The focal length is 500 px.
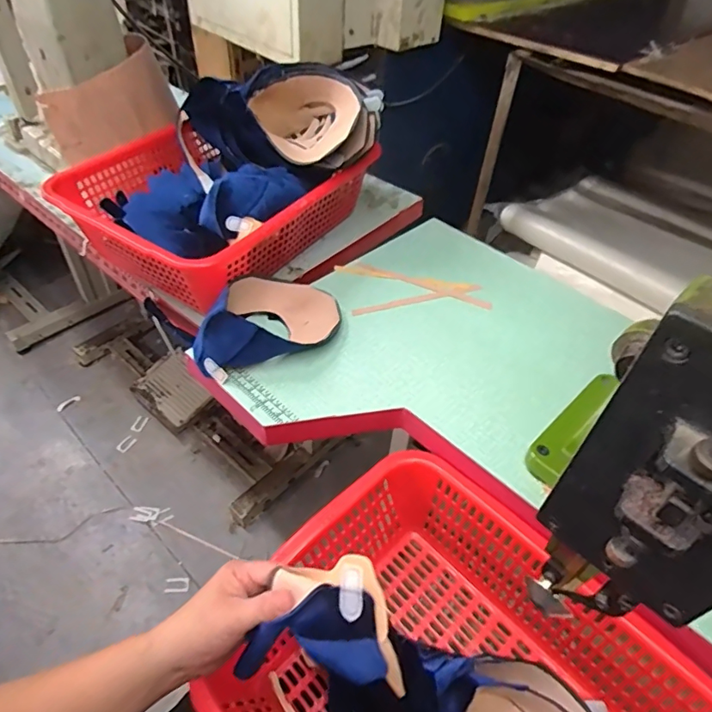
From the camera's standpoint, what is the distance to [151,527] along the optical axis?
121.7cm

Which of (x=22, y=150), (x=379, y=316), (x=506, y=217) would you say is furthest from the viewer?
(x=506, y=217)

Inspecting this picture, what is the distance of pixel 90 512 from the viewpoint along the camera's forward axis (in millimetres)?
1237

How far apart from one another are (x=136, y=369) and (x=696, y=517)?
59.95 inches

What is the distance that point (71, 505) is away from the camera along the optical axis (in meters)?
1.248

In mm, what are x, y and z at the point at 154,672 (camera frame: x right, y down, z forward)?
(-152, 239, 381)

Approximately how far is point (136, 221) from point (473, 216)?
1.030 meters

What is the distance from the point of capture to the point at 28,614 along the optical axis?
3.588 ft

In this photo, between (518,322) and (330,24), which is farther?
(330,24)

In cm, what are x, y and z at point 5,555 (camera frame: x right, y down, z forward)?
(-80.5, 45.9, 115.9)

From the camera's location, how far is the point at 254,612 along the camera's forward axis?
389 mm

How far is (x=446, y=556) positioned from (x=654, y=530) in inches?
18.25

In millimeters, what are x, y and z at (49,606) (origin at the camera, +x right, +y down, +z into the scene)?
(-671, 549, 1104)

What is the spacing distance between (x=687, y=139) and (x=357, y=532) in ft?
5.879

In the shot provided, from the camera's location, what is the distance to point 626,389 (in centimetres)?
19.0

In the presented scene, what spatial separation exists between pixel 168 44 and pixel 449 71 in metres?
1.465

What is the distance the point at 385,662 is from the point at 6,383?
156.0 centimetres

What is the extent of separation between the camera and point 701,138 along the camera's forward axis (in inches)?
64.56

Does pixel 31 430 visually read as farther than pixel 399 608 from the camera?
Yes

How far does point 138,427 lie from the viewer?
54.75 inches

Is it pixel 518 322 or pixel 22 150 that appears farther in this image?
pixel 22 150

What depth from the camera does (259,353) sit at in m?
0.600

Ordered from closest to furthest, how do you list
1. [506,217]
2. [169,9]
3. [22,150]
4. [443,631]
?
[443,631] < [22,150] < [506,217] < [169,9]
